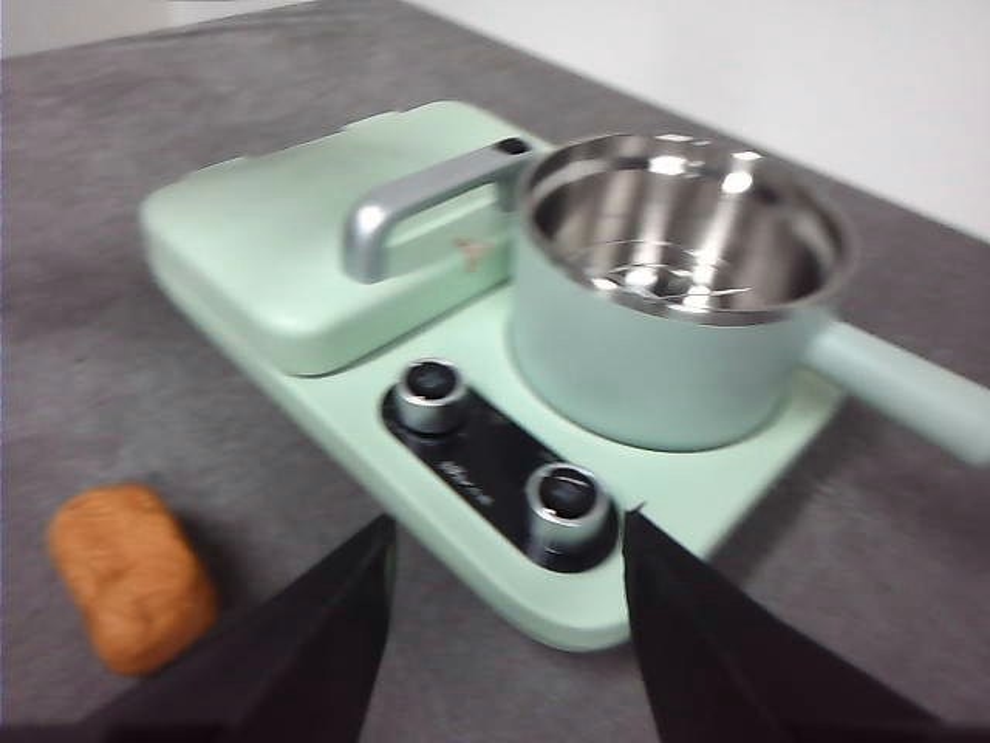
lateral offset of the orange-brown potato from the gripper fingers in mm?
149 millimetres left

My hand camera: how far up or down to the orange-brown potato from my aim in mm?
107 millimetres down

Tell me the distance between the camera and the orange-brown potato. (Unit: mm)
279 millimetres

